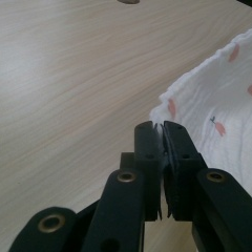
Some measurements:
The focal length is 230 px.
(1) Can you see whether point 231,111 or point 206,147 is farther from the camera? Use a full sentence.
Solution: Given point 231,111 and point 206,147, the farther one from the lens is point 231,111.
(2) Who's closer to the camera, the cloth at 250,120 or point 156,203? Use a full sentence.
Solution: The cloth at 250,120 and point 156,203 differ in depth, and the closer of them is point 156,203.
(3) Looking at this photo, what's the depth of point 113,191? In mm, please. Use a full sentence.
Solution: Point 113,191 has a depth from the camera of 66 mm.
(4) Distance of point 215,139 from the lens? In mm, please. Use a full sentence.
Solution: Relative to the camera, point 215,139 sits at a depth of 219 mm.
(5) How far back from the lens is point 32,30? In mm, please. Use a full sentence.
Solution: From where the picture was taken, point 32,30 is about 310 mm away.
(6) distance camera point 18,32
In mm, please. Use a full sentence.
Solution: The camera is separated from point 18,32 by 300 mm.
